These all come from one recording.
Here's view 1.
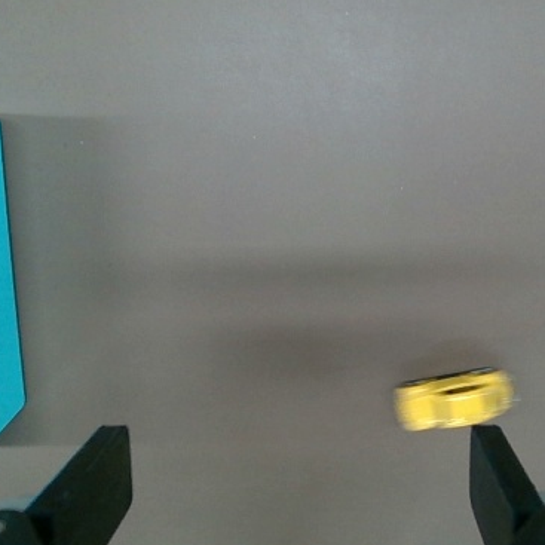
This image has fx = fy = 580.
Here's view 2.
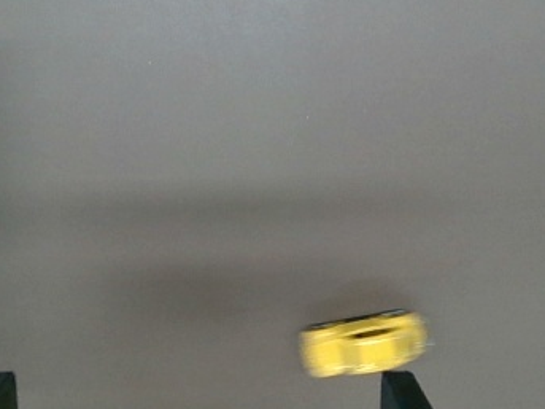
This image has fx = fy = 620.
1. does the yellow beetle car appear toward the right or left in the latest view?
right
